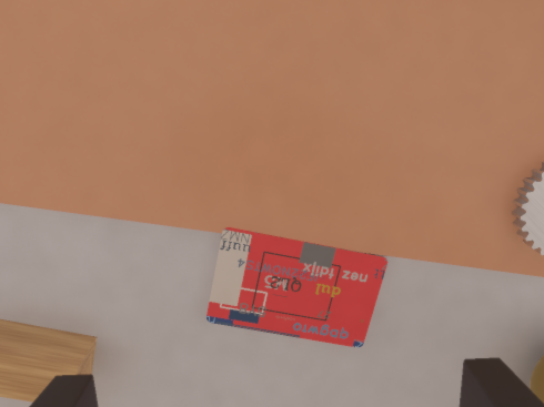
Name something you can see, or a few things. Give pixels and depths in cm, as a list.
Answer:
- card (294, 287): 24.7 cm
- block (21, 358): 22.8 cm

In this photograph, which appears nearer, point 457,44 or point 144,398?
point 457,44

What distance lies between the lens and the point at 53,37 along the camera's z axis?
21.5 centimetres

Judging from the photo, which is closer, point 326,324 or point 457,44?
point 457,44

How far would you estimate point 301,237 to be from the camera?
9.48 inches

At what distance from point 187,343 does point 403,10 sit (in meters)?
0.197

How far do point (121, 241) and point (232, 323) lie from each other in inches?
2.80

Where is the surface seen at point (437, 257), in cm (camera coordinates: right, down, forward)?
(8.6, 2.8, 24.5)

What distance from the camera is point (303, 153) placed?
0.229 metres

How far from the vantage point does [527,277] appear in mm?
250

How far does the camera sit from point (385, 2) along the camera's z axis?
0.212 m

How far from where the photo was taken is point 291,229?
23.9cm

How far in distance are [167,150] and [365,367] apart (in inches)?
6.25

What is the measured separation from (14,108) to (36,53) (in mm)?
27

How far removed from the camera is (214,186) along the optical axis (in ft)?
0.765

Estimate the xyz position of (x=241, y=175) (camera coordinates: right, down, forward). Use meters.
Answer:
(-0.015, -0.013, 0.232)

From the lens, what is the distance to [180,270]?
9.70 inches
